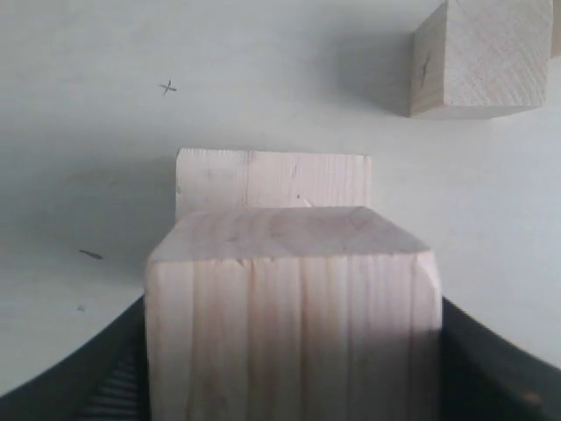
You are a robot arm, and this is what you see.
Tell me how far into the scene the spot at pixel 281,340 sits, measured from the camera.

Depth: 0.083 m.

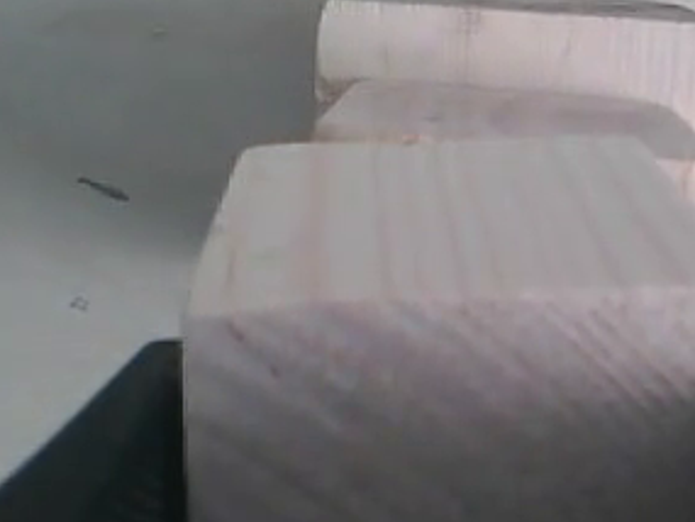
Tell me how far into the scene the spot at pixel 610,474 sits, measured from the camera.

Depth: 0.090 m.

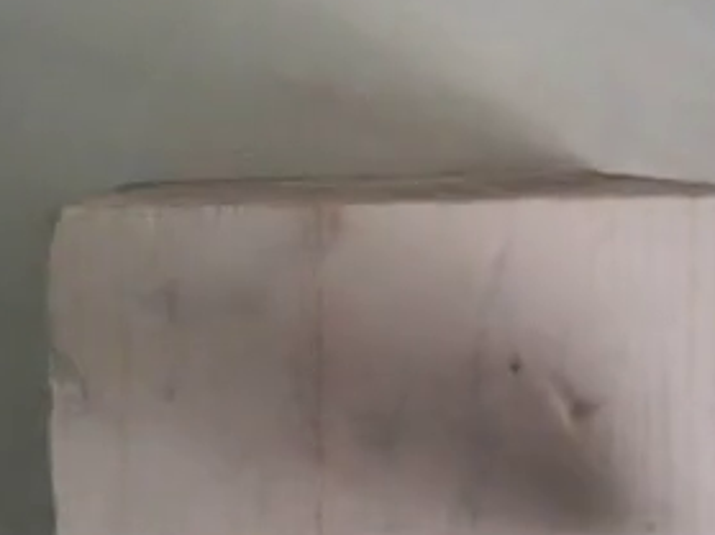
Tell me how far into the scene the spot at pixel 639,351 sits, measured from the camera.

Depth: 0.136 m.

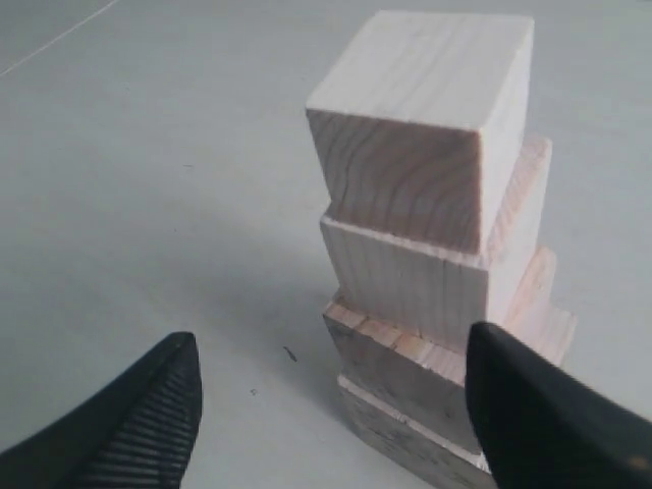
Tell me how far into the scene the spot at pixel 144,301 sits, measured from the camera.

Depth: 0.384 m.

